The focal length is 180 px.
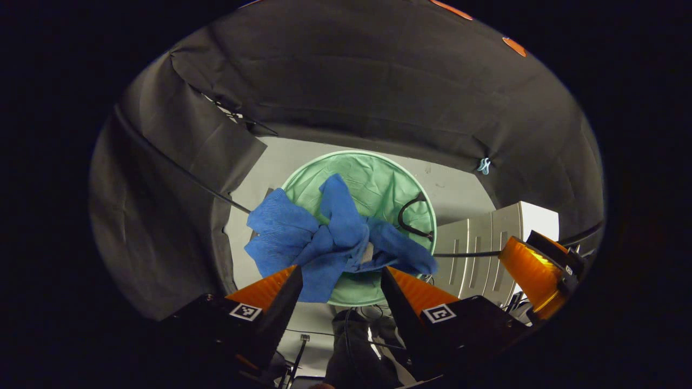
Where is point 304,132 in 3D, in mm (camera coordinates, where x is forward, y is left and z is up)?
(792, 209, 365)

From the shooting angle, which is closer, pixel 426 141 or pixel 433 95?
pixel 433 95

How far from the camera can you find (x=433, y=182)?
85.2cm

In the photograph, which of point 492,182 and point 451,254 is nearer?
point 451,254

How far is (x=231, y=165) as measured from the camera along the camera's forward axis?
0.66 meters

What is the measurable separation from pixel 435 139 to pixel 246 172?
0.98 meters

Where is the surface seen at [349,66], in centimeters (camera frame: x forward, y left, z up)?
(42.2, -1.2, 49.7)

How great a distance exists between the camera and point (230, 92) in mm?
477

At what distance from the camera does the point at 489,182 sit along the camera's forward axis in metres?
0.90

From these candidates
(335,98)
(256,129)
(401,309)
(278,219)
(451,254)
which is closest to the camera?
(401,309)

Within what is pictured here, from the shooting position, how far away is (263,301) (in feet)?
0.25

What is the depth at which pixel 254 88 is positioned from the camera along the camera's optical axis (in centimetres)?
49.4

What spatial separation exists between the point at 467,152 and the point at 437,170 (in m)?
0.25

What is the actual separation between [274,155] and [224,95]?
1.432ft

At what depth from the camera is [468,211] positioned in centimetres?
80.6

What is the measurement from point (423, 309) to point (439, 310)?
0.036ft

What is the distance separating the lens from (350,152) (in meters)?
0.35

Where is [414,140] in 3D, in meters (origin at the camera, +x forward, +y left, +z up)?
(0.802, -0.354, 0.330)

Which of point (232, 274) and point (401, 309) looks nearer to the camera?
point (401, 309)

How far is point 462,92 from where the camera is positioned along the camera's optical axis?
1.442 ft

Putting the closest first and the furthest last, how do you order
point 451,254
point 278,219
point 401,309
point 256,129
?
point 401,309, point 278,219, point 451,254, point 256,129

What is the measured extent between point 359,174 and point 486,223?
0.42 m

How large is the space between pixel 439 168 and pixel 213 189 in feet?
3.93
